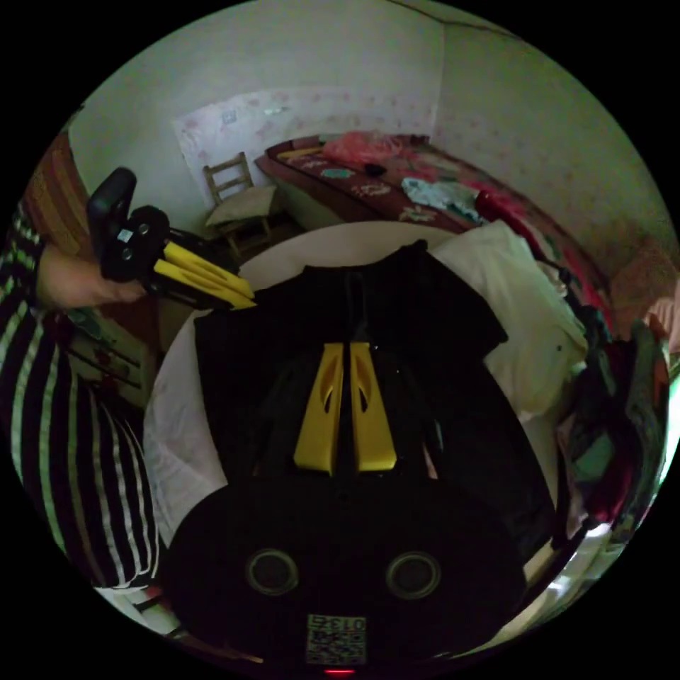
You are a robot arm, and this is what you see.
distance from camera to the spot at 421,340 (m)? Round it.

Approximately 0.39 m

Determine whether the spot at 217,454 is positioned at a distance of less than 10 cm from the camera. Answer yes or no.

No

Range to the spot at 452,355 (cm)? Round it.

Approximately 37 cm

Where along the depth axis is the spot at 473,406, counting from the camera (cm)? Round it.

Approximately 33 cm

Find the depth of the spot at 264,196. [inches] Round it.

Approximately 54 in

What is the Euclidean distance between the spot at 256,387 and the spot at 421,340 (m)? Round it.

Approximately 0.33 m

